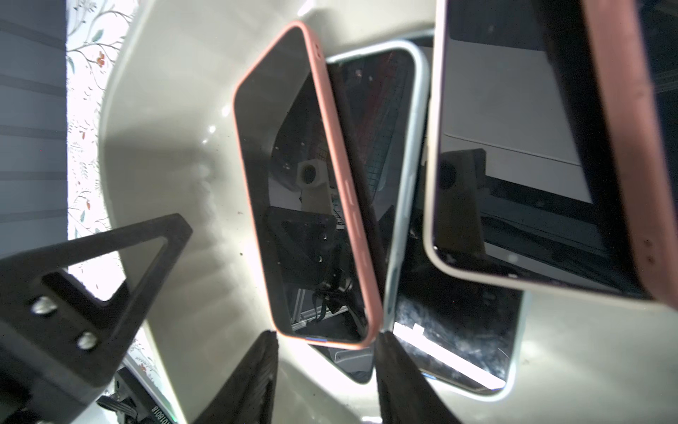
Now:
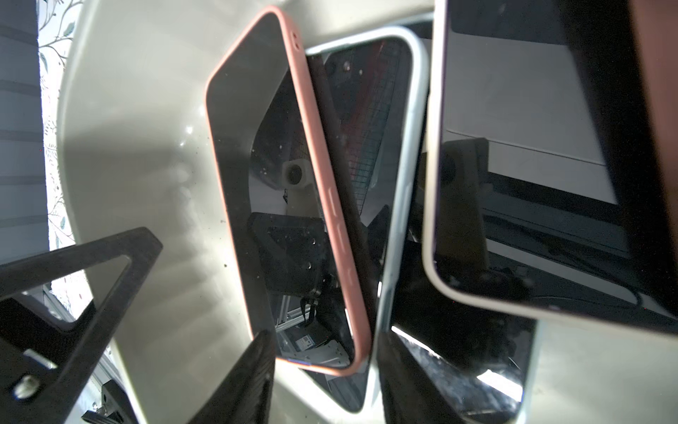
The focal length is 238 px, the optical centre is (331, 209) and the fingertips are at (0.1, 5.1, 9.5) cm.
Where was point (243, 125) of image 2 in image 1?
[265, 126]
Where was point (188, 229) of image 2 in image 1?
[208, 220]
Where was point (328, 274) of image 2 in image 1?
[339, 268]
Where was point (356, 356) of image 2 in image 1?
[369, 329]
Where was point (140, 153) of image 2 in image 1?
[167, 149]
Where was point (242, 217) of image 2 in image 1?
[260, 210]
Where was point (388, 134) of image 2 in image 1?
[396, 136]
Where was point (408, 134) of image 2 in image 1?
[411, 130]
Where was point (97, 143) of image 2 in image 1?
[134, 139]
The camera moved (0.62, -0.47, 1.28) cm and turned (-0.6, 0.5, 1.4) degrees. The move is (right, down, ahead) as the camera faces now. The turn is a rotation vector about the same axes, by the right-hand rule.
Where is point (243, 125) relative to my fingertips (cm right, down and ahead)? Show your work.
In image 1: (265, 126)
Lens distortion: small, but non-square pixels can throw off triangulation
Depth by eye ≈ 12.1 cm
Right of the camera ≈ -4.5 cm
Down from the camera ≈ -4.0 cm
From the fingertips = (right, down, depth) - fingertips = (-4.5, -4.0, 12.1) - (0.1, 5.1, 9.5) = (-4.6, -9.1, 2.6) cm
Between the fingers? no
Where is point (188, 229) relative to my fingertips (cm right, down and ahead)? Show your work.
In image 1: (208, 220)
Lens distortion: small
Corrected for the turn = (208, 220) rotated by (0.6, -0.5, -1.4) degrees = (206, 221)
Parallax in x = 206 - 188 = 18 px
Pixels from centre = 206 - 331 = -125 px
Depth = (focal length * move right - pixels from centre * move ahead) / parallax = (238 * 0.62 - (-125) * 1.28) / 18 = (147.56 - (-160)) / 18 = 307.56 / 18 = 17.1 cm
Right of the camera = (x - centre x) * depth / focal length = (188 - 331) * 17.1 / 238 = -10.3 cm
Down from the camera = (y - centre y) * depth / focal length = (229 - 209) * 17.1 / 238 = 1.4 cm
From the fingertips = (right, down, depth) - fingertips = (-10.3, 1.4, 17.1) - (0.1, 5.1, 9.5) = (-10.4, -3.7, 7.6) cm
Between the fingers? no
